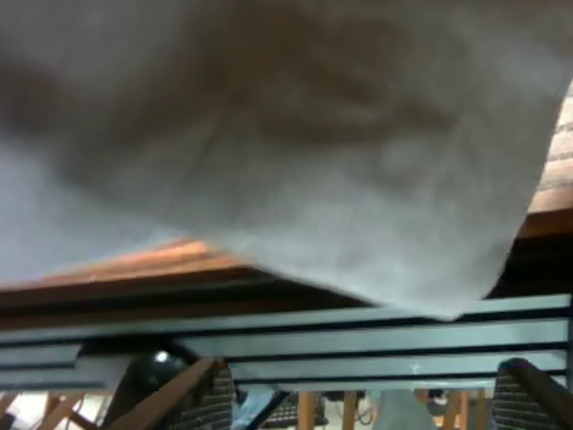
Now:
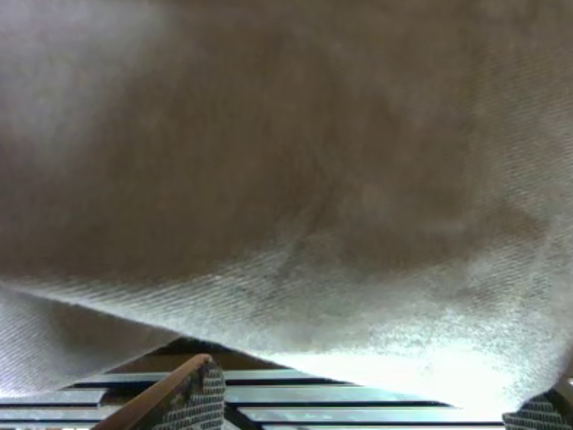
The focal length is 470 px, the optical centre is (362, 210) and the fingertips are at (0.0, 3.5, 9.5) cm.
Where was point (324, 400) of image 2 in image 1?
[290, 352]
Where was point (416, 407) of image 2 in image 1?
[378, 358]
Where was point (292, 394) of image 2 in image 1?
[260, 346]
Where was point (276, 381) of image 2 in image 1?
[243, 329]
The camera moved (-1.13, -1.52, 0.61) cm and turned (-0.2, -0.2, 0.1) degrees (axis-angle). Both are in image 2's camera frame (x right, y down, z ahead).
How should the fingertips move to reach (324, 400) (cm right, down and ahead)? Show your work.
In image 1: (290, 352)
Lens distortion: small
Corrected for the turn = (290, 352) rotated by (0.2, 0.2, -0.1) degrees = (292, 350)
Parallax in y = 350 - 400 = -50 px
Pixels from centre = 350 - 210 = 140 px
Depth = (focal length · move down - pixels from centre · move ahead) / parallax = (470 · (-1.52) - 140 · 0.61) / (-50) = (-714.4 - 85.4) / (-50) = -799.8 / (-50) = 16.0 cm
Right of the camera = (x - centre x) · depth / focal length = (324 - 362) · 16.0 / 470 = -1.3 cm
Down from the camera = (y - centre y) · depth / focal length = (400 - 210) · 16.0 / 470 = 6.5 cm
From the fingertips = (right, down, depth) - fingertips = (-1.3, 6.5, 16.0) - (0.0, 3.5, 9.5) = (-1.3, 3.0, 6.5) cm
Between the fingers? no
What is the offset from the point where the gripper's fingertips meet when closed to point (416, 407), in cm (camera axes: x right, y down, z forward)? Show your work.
In image 1: (378, 358)
Lens distortion: small
Corrected for the turn = (378, 358) rotated by (0.2, 0.2, -0.1) degrees = (380, 356)
Parallax in y = 356 - 407 = -51 px
Pixels from centre = 356 - 210 = 146 px
Depth = (focal length · move down - pixels from centre · move ahead) / parallax = (470 · (-1.52) - 146 · 0.61) / (-51) = (-714.4 - 89.06) / (-51) = -803.46 / (-51) = 15.8 cm
Right of the camera = (x - centre x) · depth / focal length = (416 - 362) · 15.8 / 470 = 1.8 cm
Down from the camera = (y - centre y) · depth / focal length = (407 - 210) · 15.8 / 470 = 6.6 cm
From the fingertips = (right, down, depth) - fingertips = (1.8, 6.6, 15.8) - (0.0, 3.5, 9.5) = (1.8, 3.1, 6.3) cm
Between the fingers? no
